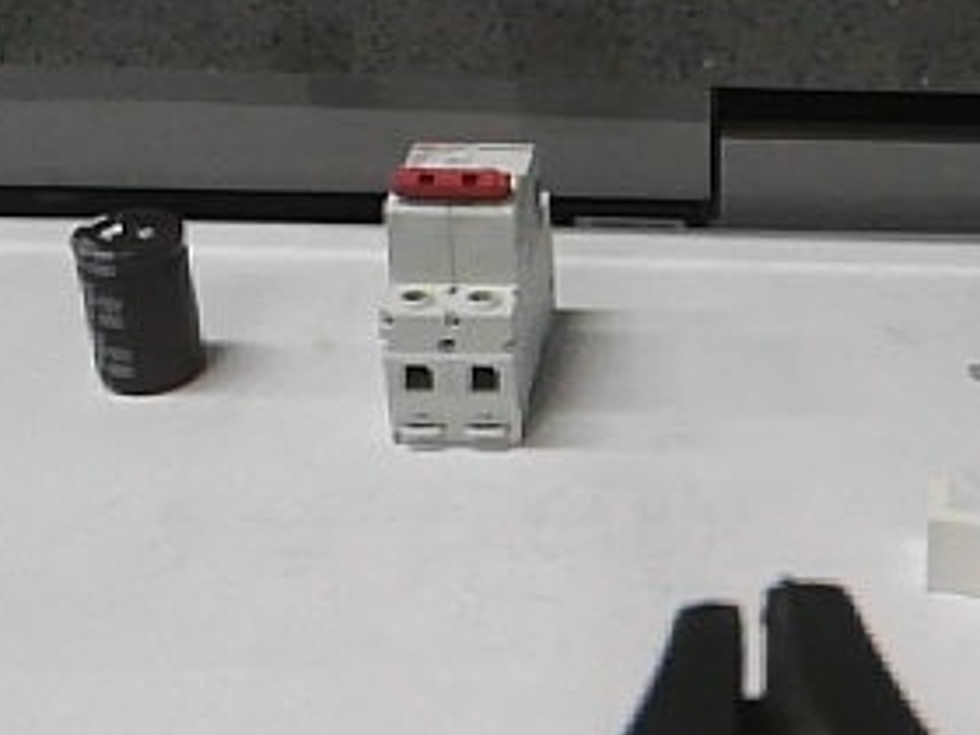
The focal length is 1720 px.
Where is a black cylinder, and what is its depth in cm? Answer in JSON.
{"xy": [134, 264], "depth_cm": 47.8}
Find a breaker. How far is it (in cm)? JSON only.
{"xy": [467, 313], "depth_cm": 45.1}
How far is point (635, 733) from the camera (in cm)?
9.2
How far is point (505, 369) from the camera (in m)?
0.459
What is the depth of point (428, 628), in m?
0.406
